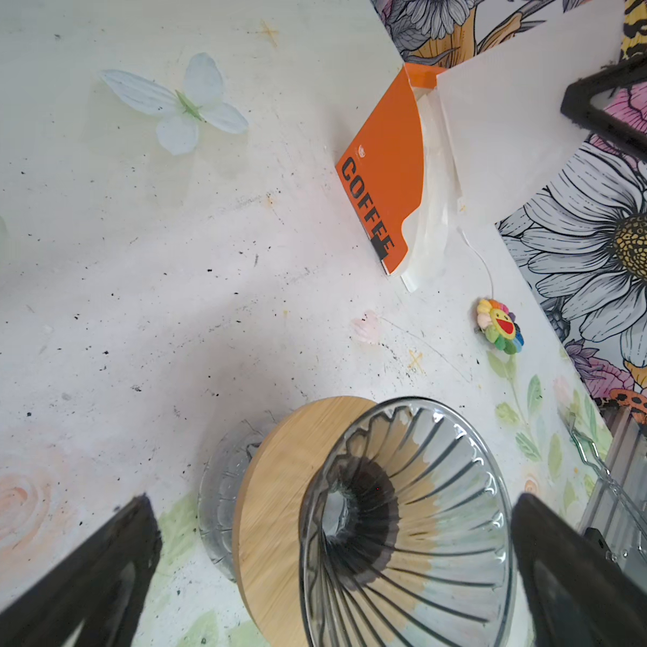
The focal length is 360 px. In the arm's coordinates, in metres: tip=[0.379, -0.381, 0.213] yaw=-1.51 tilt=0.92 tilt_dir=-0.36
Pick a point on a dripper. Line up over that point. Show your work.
Dripper: at (396, 521)
Spot straight below the gripper: (238, 492)
Error right in the image ≈ 0.087 m
Error up in the image ≈ -0.017 m
Image right, in the arm's axes = (cos(yaw), sin(yaw)) = (cos(-1.51), sin(-1.51)) = (0.061, -0.998)
Image up, in the arm's axes = (-sin(yaw), cos(yaw)) = (0.998, 0.061)
Move = error right × image right + error up × image up = 0.087 × (0.061, -0.998) + (-0.017) × (0.998, 0.061) = (-0.012, -0.088) m
Target = tip + move = (0.379, -0.381) + (-0.012, -0.088) = (0.367, -0.469) m
Distance to move = √((-0.012)² + (-0.088)²) = 0.089 m
Lined up before moving (within 0.02 m)? 0.089 ≥ 0.02, so no
